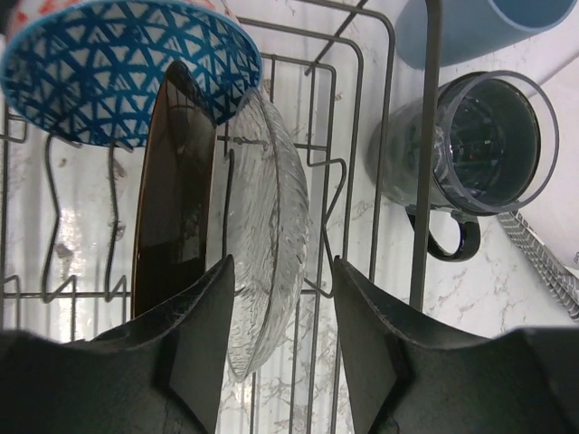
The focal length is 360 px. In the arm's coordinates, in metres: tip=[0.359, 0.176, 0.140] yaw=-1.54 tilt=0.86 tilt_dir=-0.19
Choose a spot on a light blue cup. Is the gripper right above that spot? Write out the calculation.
Light blue cup: pixel (479, 27)
Going straight down, the gripper lands at: (243, 240)
Offset right in the image ≈ 0.131 m
Offset up in the image ≈ 0.134 m
Image right, in the arm's axes = (cos(yaw), sin(yaw)) = (cos(-1.54), sin(-1.54)) = (0.031, -1.000)
Image up, in the arm's axes = (-sin(yaw), cos(yaw)) = (1.000, 0.031)
Move = offset right * image right + offset up * image up = 0.131 * (0.031, -1.000) + 0.134 * (1.000, 0.031) = (0.138, -0.127) m
Target = tip + move = (0.359, 0.176) + (0.138, -0.127) = (0.497, 0.049) m
Distance to move = sqrt(0.138^2 + (-0.127)^2) = 0.188 m
Lined up (within 0.02 m)? 0.188 >= 0.02, so no
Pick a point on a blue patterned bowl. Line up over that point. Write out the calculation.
Blue patterned bowl: pixel (83, 67)
Going straight down, the gripper lands at: (243, 240)
Offset right in the image ≈ -0.091 m
Offset up in the image ≈ 0.098 m
Image right, in the arm's axes = (cos(yaw), sin(yaw)) = (cos(-1.54), sin(-1.54)) = (0.031, -1.000)
Image up, in the arm's axes = (-sin(yaw), cos(yaw)) = (1.000, 0.031)
Move = offset right * image right + offset up * image up = -0.091 * (0.031, -1.000) + 0.098 * (1.000, 0.031) = (0.095, 0.094) m
Target = tip + move = (0.359, 0.176) + (0.095, 0.094) = (0.454, 0.270) m
Distance to move = sqrt(0.095^2 + 0.094^2) = 0.134 m
Lined up to begin with (within 0.02 m)? 0.134 >= 0.02, so no
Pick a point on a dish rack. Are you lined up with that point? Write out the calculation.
Dish rack: pixel (115, 288)
Going straight down, the gripper lands at: (243, 240)
Offset right in the image ≈ -0.092 m
Offset up in the image ≈ -0.032 m
Image right, in the arm's axes = (cos(yaw), sin(yaw)) = (cos(-1.54), sin(-1.54)) = (0.031, -1.000)
Image up, in the arm's axes = (-sin(yaw), cos(yaw)) = (1.000, 0.031)
Move = offset right * image right + offset up * image up = -0.092 * (0.031, -1.000) + (-0.032) * (1.000, 0.031) = (-0.035, 0.091) m
Target = tip + move = (0.359, 0.176) + (-0.035, 0.091) = (0.324, 0.267) m
Distance to move = sqrt((-0.035)^2 + 0.091^2) = 0.097 m
Lined up (within 0.02 m)? 0.097 >= 0.02, so no
